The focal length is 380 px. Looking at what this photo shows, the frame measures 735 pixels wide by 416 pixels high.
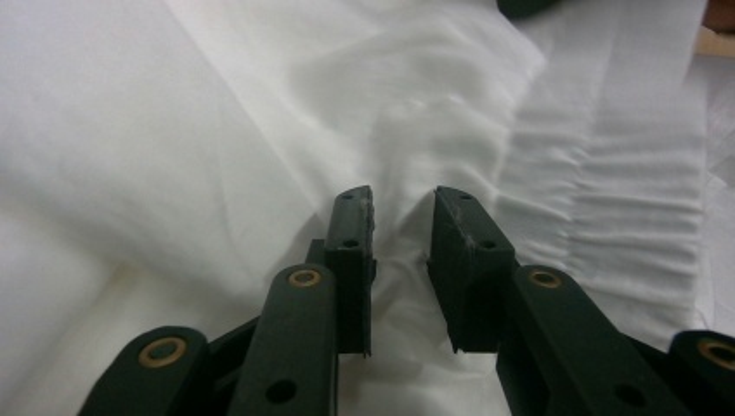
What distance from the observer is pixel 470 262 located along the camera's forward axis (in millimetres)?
77

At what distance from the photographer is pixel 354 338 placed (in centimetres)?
8.1

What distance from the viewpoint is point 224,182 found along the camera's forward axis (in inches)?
4.50

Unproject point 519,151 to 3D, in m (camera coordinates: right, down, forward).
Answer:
(0.064, -0.024, 0.159)

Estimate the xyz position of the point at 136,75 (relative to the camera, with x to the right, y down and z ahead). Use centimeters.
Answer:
(-7.1, -4.1, 11.5)

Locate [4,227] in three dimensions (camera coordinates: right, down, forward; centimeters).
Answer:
(-8.8, 0.5, 9.1)

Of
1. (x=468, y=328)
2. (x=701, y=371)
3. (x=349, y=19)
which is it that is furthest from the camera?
(x=349, y=19)

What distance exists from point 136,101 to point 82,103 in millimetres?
13

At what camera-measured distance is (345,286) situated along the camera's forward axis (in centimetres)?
7.9

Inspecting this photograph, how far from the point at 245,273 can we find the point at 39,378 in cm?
5.2

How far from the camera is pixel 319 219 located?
11.8 cm

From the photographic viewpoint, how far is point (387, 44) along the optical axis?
161 millimetres

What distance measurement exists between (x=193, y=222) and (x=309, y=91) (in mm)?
65

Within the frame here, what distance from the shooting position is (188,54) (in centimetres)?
12.3

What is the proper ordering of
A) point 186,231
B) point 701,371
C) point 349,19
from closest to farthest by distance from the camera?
point 701,371 → point 186,231 → point 349,19

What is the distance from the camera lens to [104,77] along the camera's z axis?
110 millimetres

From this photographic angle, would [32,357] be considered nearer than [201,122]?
Yes

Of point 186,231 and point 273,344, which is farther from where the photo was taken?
point 186,231

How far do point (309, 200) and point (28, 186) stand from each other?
71 millimetres

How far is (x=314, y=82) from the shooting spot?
143 mm

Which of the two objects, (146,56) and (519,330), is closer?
(519,330)

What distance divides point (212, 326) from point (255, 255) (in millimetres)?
23

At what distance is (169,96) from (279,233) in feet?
0.18
